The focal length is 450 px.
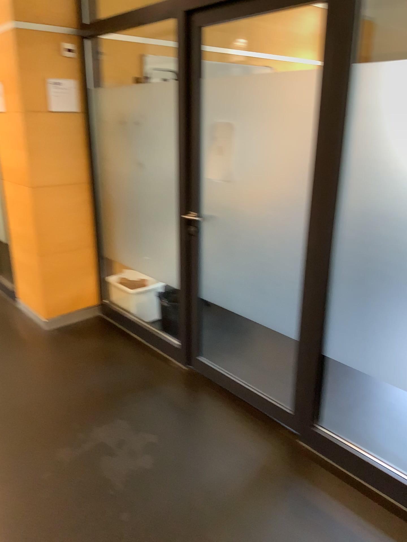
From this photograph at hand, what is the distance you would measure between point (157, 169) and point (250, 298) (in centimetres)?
107

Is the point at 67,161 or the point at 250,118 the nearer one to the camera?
the point at 250,118

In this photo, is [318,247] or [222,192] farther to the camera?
[222,192]

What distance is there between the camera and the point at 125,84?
327 cm

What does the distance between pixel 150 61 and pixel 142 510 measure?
9.63 ft

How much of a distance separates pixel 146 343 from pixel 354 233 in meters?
1.86

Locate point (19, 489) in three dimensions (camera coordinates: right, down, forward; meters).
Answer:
(-0.80, 0.98, 1.98)

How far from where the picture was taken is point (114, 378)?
9.23ft

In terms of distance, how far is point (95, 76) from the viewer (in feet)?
10.5

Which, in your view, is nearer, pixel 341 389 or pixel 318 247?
pixel 318 247

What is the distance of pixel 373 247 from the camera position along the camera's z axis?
1.81m

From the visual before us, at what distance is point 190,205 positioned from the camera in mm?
2486

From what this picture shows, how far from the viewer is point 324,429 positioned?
2199 mm

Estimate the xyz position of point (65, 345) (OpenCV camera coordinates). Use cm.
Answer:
(-99, 58, 325)

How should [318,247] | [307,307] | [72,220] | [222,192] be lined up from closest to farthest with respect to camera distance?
[318,247] < [307,307] < [222,192] < [72,220]

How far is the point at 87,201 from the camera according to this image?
10.9ft

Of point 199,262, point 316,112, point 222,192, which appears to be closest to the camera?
point 316,112

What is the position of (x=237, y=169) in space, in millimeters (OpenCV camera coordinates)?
(176, -484, 2283)

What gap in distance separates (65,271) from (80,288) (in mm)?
177

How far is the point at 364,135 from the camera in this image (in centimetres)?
172

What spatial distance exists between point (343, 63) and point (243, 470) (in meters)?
1.81

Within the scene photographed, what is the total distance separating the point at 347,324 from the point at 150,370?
1418 mm

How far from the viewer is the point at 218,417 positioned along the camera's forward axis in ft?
8.10
